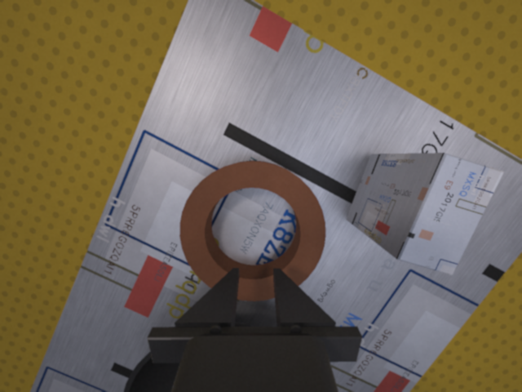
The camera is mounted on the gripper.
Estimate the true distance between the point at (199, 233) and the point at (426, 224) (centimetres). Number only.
14.9
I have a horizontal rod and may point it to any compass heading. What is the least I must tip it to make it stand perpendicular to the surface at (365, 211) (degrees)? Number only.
0
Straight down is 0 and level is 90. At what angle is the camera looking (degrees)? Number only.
10
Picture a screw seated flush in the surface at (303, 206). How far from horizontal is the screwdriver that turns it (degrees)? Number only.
90
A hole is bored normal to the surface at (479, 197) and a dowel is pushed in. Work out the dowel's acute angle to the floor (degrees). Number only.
90
